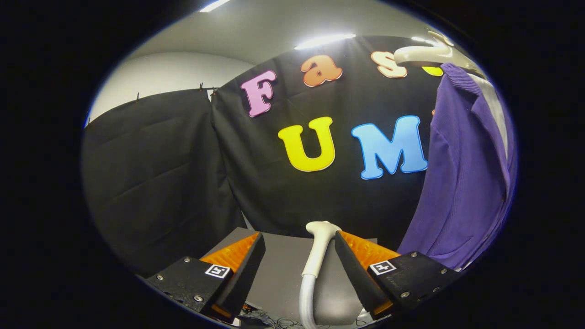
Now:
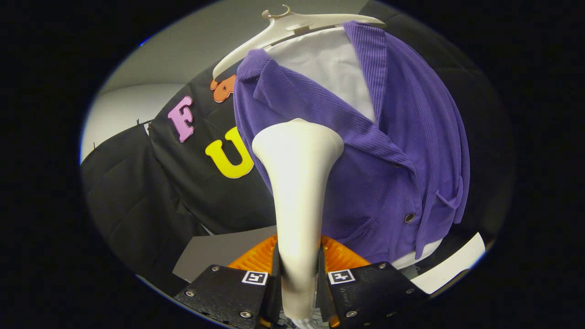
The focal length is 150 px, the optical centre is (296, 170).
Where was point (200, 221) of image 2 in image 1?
[241, 206]
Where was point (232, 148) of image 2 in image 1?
[313, 138]
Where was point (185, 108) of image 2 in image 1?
[266, 82]
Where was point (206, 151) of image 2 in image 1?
[279, 134]
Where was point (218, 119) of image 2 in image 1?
[305, 104]
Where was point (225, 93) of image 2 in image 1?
[319, 79]
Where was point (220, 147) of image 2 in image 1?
[298, 134]
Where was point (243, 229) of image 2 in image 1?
[287, 226]
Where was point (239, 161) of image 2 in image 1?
[317, 155]
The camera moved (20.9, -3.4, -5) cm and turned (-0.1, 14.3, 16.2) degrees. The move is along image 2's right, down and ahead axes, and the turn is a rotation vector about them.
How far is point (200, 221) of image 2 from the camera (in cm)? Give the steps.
Match in image 1: (241, 206)
Lens distortion: too large to triangulate
Depth by eye ≈ 89.1 cm
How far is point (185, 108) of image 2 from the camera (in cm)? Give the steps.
Match in image 1: (266, 82)
Lens distortion: too large to triangulate
Depth by eye ≈ 69.0 cm
